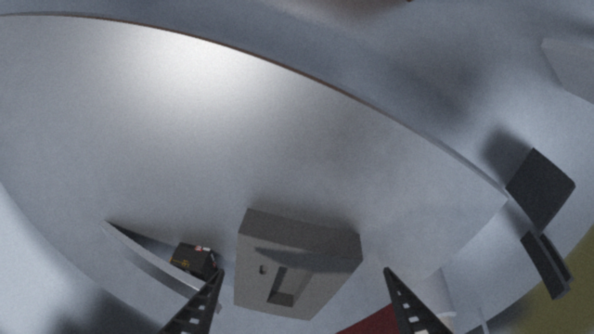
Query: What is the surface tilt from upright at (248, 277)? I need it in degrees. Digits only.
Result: 90
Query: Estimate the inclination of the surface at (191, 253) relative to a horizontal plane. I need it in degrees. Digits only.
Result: 90
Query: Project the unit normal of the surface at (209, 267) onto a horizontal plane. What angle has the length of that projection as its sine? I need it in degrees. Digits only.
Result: 90
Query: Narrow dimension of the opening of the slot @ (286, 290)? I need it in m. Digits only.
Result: 0.03
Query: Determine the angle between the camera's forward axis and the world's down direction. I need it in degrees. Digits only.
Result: 31
